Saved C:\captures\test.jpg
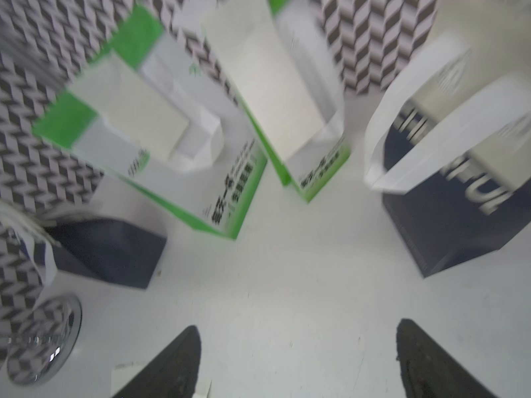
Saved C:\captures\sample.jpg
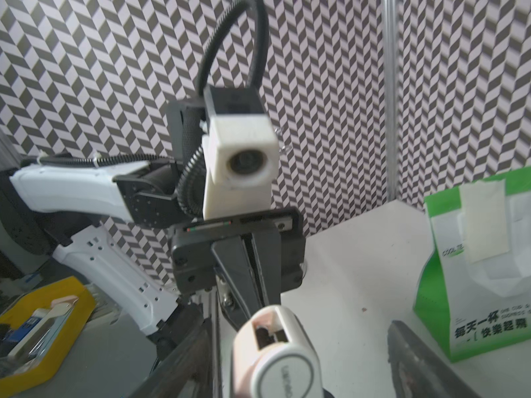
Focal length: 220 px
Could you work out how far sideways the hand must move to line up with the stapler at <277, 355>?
left 0.003m
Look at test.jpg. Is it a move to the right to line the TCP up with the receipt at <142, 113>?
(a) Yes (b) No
(b) No
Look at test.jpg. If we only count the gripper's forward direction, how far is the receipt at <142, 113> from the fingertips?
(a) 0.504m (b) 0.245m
(b) 0.245m
